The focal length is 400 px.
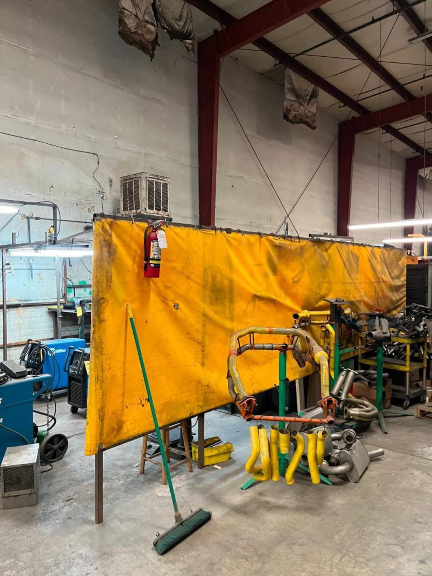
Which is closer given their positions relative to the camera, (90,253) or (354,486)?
(354,486)

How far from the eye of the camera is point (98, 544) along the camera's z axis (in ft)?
8.29

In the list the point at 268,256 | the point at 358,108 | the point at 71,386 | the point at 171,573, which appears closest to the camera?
the point at 171,573

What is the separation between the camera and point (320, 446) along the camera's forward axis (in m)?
3.02

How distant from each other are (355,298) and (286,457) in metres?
3.05

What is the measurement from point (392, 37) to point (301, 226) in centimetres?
438

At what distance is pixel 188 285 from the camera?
131 inches

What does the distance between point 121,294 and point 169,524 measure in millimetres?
1633

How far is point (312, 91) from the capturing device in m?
9.18

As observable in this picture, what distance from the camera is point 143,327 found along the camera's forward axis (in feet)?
9.79

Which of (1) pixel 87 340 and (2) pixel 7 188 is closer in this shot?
(2) pixel 7 188

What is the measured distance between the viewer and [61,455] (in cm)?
377

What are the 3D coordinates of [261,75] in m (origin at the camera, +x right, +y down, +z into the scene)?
(1.05, -4.86, 9.09)

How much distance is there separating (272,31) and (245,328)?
6.84 metres

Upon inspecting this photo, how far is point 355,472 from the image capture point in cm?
334

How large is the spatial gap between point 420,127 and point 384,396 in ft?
36.4

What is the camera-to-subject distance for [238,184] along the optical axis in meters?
8.60

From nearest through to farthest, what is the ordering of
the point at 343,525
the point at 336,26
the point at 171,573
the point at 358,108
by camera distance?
the point at 171,573 < the point at 343,525 < the point at 336,26 < the point at 358,108

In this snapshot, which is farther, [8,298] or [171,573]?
[8,298]

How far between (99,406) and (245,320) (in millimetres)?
1707

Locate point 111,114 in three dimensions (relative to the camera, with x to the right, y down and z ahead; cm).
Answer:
(-169, -280, 642)

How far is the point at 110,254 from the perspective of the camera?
2.76m

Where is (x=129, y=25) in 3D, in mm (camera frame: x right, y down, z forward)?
(-1219, -3691, 5582)
